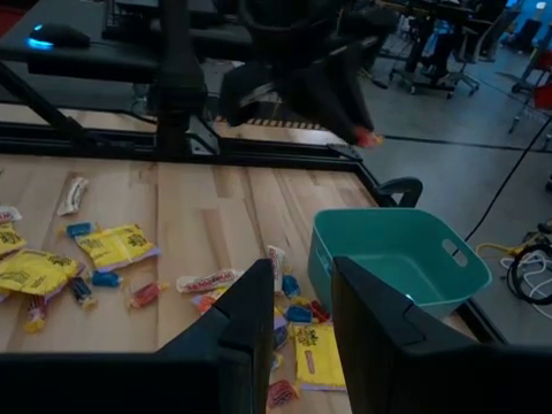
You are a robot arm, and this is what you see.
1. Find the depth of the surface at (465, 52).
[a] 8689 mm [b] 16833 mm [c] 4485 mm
[c]
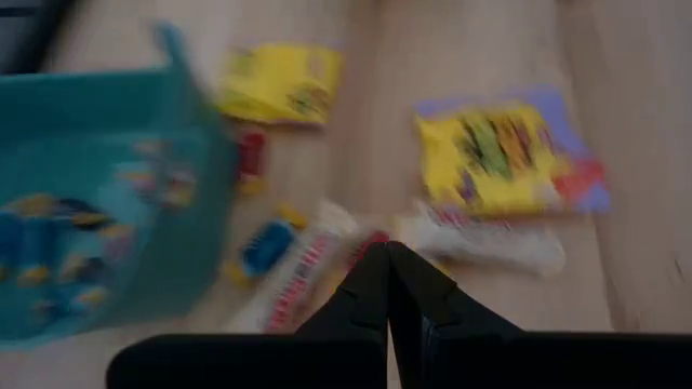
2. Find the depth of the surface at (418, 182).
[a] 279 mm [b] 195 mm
[b]
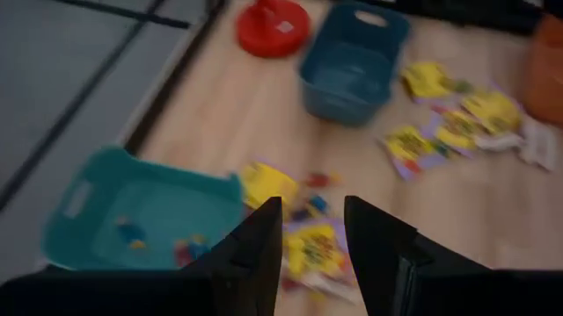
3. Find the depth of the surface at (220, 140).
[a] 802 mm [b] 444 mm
[b]
